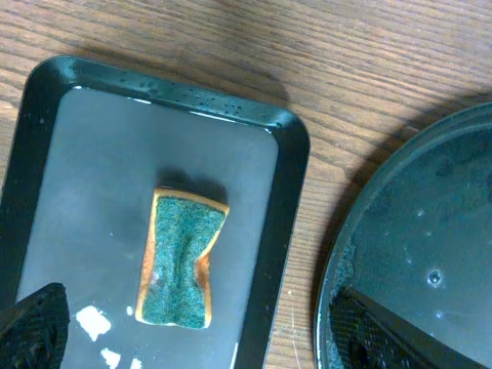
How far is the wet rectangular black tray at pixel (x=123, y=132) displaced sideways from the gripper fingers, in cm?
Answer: 5.7 cm to the left
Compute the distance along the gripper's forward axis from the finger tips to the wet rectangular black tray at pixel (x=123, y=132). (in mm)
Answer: 170 mm
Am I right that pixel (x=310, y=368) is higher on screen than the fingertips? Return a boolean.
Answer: False
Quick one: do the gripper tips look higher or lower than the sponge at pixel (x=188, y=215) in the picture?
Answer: Lower
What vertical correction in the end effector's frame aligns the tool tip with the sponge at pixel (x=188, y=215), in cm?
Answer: 4.5 cm down
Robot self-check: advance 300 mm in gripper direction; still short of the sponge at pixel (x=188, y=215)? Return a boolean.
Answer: False
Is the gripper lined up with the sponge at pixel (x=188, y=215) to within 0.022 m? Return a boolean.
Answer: False
